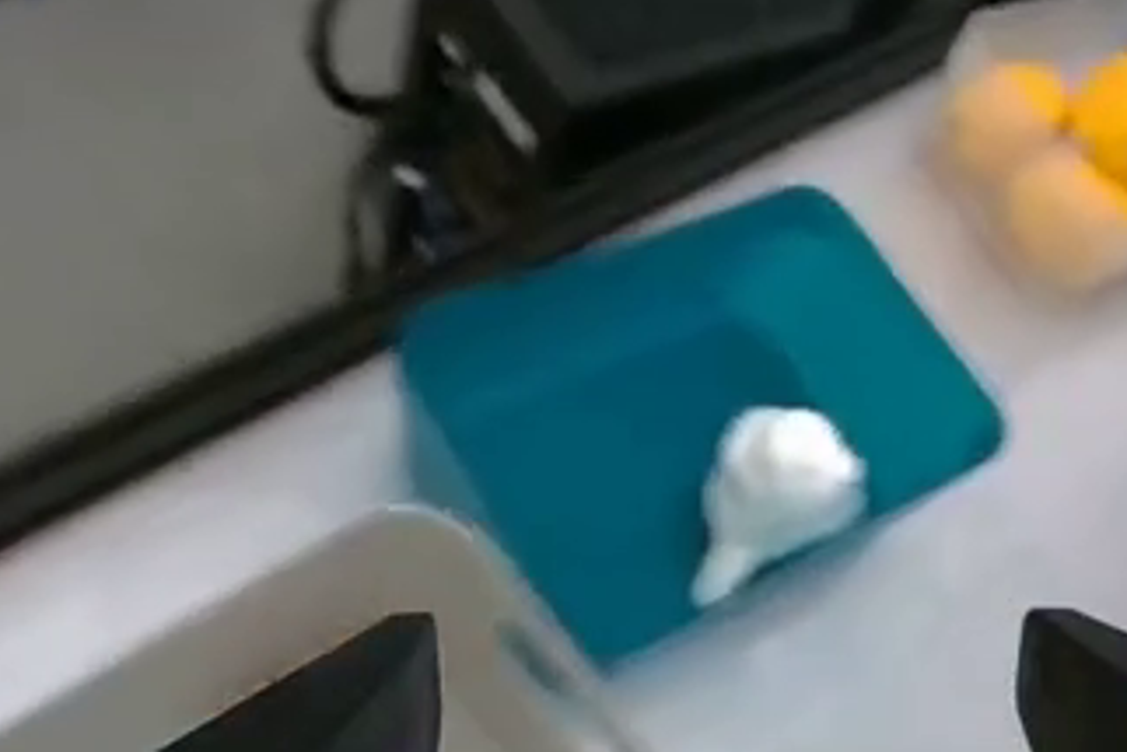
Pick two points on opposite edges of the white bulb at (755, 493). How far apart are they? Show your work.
True size ~ 4.7 cm
Edge pixels: (722, 435), (790, 553)
Apparent size = sqrt((790 - 722)**2 + (553 - 435)**2) = 136 px
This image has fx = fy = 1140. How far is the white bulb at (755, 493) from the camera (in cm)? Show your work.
Depth = focal length * true size / apparent size = 1140 * 4.7 / 136 = 39.4 cm
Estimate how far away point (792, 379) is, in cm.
45.9
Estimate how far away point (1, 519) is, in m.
0.336
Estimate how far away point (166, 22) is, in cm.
158.5
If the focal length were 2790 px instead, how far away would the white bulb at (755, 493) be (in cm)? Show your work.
Depth = focal length * true size / apparent size = 2790 * 4.7 / 136 = 96.4 cm
